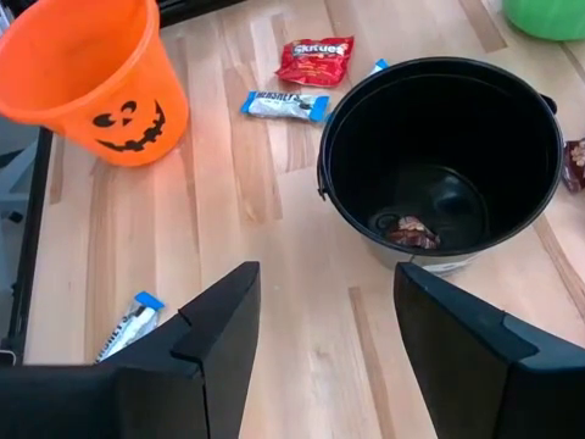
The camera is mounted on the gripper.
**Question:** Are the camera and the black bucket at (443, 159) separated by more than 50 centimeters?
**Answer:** no

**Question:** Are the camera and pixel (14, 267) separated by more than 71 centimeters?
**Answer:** yes

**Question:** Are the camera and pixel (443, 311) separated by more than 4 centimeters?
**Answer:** yes

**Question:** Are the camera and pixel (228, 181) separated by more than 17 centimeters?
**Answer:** yes

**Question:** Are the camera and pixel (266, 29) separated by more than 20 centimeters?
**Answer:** yes

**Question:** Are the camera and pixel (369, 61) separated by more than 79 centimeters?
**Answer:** no

